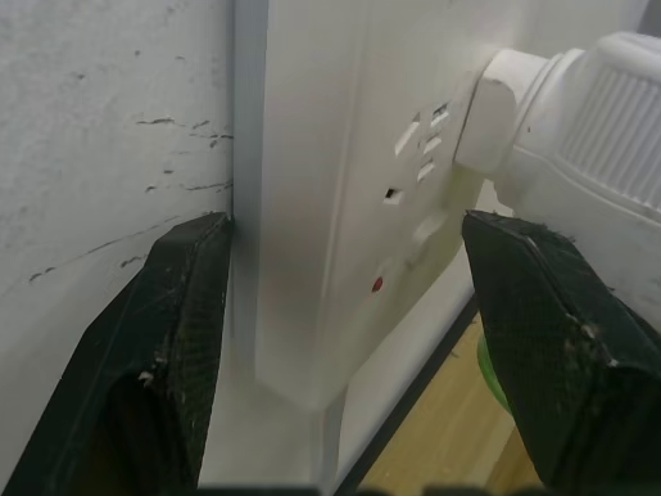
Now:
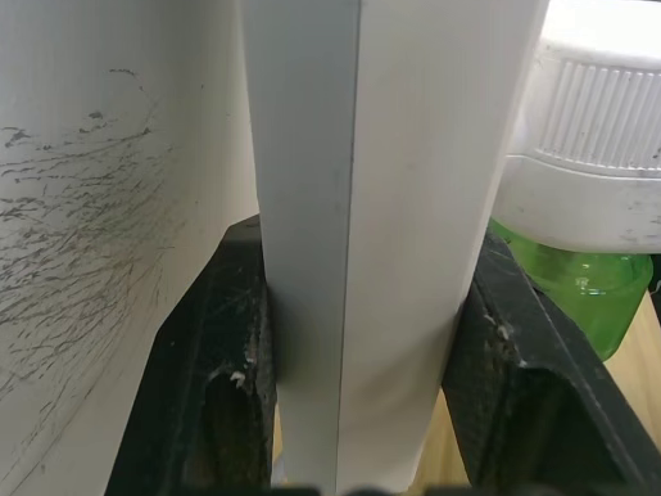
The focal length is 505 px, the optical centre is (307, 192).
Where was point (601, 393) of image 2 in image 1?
on the gripper
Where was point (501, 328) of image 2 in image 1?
on the gripper
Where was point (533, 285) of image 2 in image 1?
on the gripper
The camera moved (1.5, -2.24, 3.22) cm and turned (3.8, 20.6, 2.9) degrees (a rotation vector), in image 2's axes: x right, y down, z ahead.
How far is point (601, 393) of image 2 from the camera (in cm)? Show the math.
Same point in image 1: it moves with the camera, so can't triangulate
Depth by eye ≈ 5.7 cm
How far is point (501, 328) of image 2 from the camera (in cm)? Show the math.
Same point in image 1: it moves with the camera, so can't triangulate
Depth by eye ≈ 6.0 cm
